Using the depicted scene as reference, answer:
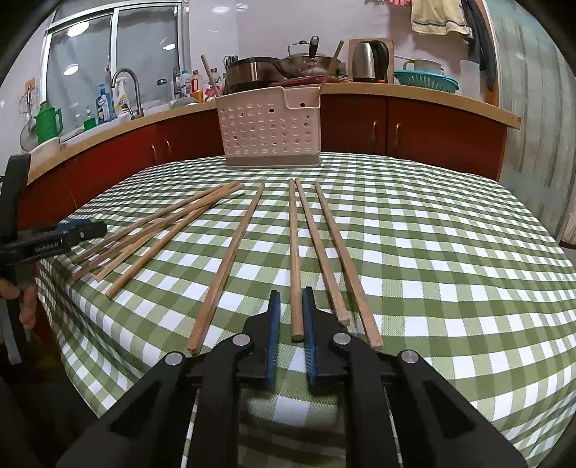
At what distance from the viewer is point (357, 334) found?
0.108 meters

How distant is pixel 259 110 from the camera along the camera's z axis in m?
0.321

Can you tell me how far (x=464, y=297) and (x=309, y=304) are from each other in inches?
4.40

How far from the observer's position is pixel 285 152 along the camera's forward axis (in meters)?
0.357

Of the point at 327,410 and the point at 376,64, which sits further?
the point at 376,64

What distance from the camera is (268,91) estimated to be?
0.295 meters

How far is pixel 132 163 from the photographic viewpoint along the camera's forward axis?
632 millimetres

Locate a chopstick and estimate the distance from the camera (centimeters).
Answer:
[294, 252], 16.6 centimeters

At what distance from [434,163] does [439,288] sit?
0.563m

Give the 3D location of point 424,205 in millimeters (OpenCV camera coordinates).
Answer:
(160, -44, 225)

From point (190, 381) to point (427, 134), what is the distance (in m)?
0.694

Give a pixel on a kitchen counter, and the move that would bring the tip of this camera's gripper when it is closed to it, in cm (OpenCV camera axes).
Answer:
[414,95], offset (33.7, -43.5, 30.1)

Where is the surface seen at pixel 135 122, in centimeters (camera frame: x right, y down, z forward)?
(-56.2, -43.9, 57.5)

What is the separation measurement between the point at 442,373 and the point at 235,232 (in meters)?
0.188

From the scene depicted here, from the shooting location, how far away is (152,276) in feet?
0.515

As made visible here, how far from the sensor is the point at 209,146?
35.00 inches

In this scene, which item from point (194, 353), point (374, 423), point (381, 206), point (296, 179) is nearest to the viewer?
point (374, 423)

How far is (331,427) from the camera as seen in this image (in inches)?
2.71

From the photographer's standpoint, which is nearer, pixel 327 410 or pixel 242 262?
pixel 327 410
